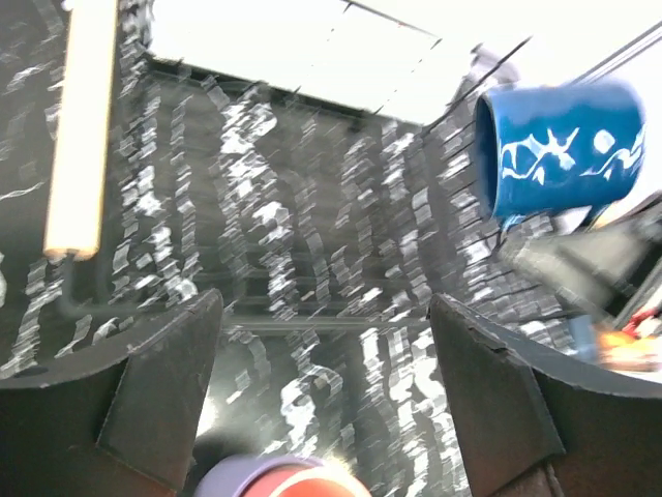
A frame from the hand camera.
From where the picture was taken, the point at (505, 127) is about 9.5 in away.
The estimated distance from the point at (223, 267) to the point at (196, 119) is 6.6 in.
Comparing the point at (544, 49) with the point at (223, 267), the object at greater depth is the point at (544, 49).
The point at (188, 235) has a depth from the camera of 15.3 in.
